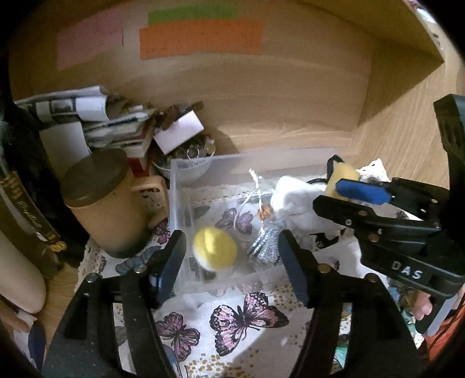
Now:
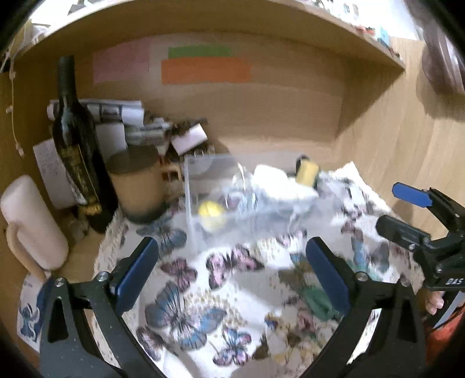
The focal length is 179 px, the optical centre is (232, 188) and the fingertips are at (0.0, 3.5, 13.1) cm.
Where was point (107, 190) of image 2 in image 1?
[69, 218]
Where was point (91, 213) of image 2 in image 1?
[55, 250]
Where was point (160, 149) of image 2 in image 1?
[135, 150]
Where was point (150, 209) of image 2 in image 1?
[127, 240]
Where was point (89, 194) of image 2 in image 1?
[44, 230]
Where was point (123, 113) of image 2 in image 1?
[77, 107]
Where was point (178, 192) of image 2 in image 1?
[164, 212]
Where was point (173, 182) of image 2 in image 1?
[156, 197]
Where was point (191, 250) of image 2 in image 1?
[188, 302]
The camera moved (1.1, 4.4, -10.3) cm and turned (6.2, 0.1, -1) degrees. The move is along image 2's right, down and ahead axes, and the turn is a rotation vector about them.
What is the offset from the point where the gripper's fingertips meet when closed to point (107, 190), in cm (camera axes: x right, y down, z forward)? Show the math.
Match in image 1: (69, 218)
Lens distortion: too large to triangulate
Estimated depth ≈ 23.4 cm
Right of the camera ≈ -19.7 cm
Down from the camera ≈ 0.3 cm
From the fingertips = (right, down, depth) − fingertips = (-19.7, 0.3, 23.4) − (0.0, 3.5, 13.1) = (-19.7, -3.2, 10.3) cm
Between the fingers? no
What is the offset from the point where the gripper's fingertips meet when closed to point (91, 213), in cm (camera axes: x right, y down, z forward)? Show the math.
Match in image 1: (55, 250)
Lens distortion: too large to triangulate
Estimated depth ≈ 21.7 cm
Right of the camera ≈ -22.3 cm
Down from the camera ≈ 3.9 cm
From the fingertips = (right, down, depth) − fingertips = (-22.3, 3.9, 21.7) − (0.0, 3.5, 13.1) = (-22.3, 0.4, 8.6) cm
Between the fingers? no
